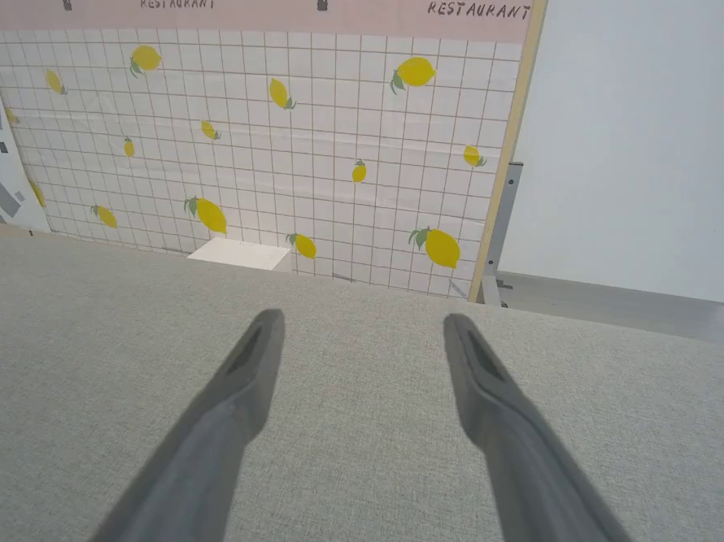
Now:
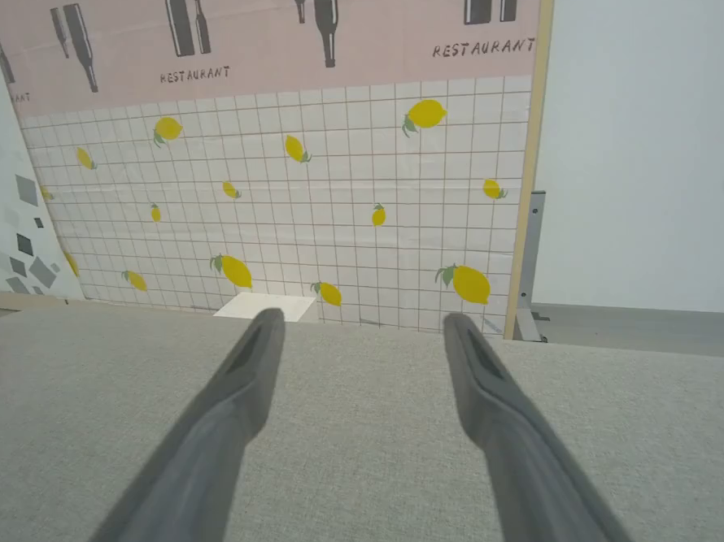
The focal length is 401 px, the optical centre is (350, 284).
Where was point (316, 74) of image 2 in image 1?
[306, 16]
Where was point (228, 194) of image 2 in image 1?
[207, 135]
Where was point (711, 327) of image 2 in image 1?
[655, 306]
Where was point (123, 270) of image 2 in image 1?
[92, 204]
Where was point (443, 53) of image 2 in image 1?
[438, 10]
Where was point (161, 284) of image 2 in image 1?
[133, 223]
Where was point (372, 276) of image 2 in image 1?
[348, 232]
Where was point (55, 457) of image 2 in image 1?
[38, 379]
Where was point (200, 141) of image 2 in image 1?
[180, 76]
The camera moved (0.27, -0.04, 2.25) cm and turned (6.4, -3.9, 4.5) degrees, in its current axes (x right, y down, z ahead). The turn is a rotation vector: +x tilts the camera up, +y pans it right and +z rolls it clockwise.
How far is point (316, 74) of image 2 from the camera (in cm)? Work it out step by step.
In image 1: (306, 16)
Lens distortion: small
Without the rotation = (306, 16) rotated by (-6.4, 3.9, -4.5) degrees = (318, 81)
Shift in y = 81 - 74 = 7 px, too small to triangulate
Estimated depth: about 78.3 cm
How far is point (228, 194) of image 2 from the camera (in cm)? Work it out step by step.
In image 1: (207, 135)
Lens distortion: small
Without the rotation = (207, 135) rotated by (-6.4, 3.9, -4.5) degrees = (232, 197)
Shift in x = 232 - 228 = 4 px, too small to triangulate
Estimated depth: about 94.2 cm
